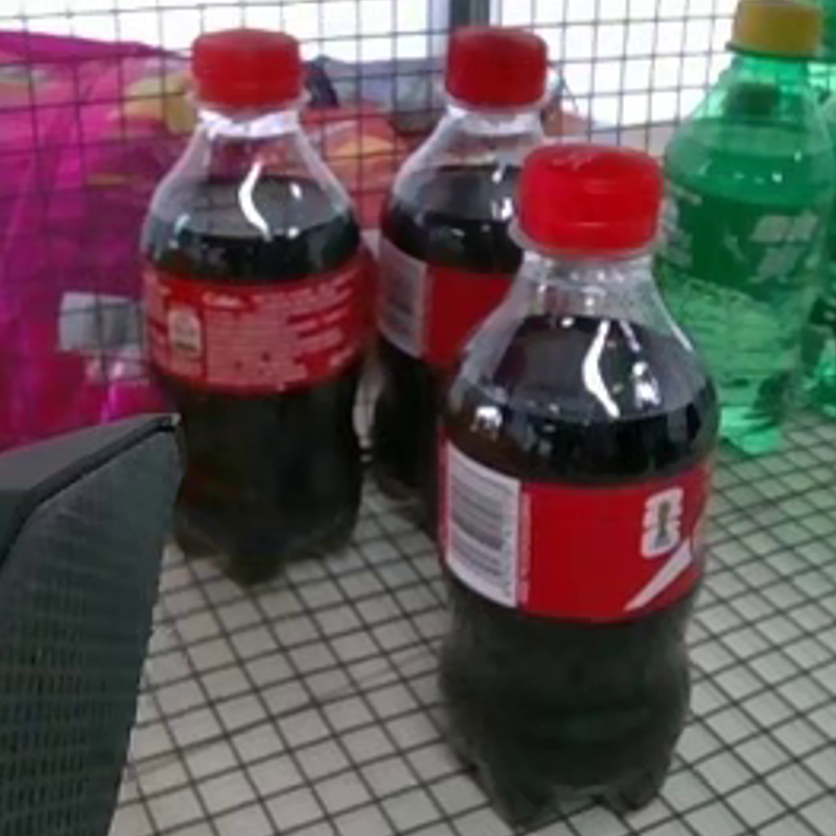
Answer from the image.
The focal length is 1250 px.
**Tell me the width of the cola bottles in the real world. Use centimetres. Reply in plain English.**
Just about 5.8 centimeters.

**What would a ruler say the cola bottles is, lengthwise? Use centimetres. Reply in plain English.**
It measures roughly 15.2 centimeters.

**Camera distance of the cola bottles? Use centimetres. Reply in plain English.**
Roughly 25.6 centimeters.

